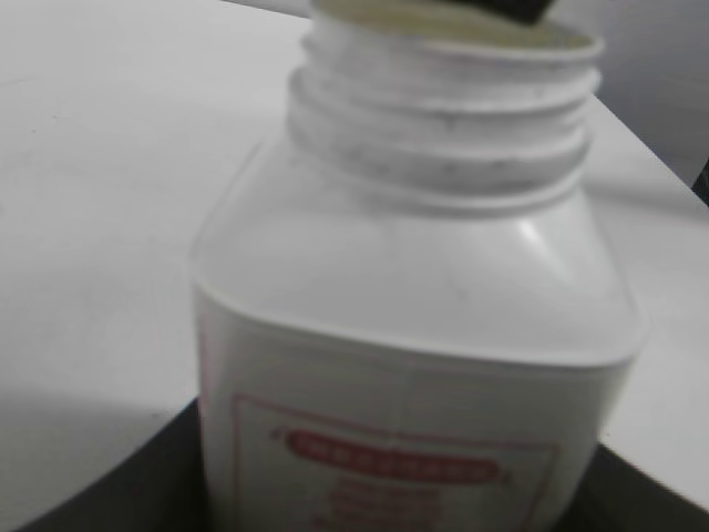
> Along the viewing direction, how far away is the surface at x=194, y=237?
22.1 centimetres
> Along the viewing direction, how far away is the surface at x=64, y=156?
26.1 centimetres
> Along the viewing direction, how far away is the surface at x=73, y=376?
15.2 centimetres
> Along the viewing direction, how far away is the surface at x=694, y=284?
28.1 centimetres
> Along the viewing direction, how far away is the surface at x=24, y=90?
31.5 centimetres
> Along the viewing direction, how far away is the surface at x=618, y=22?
60.5 centimetres
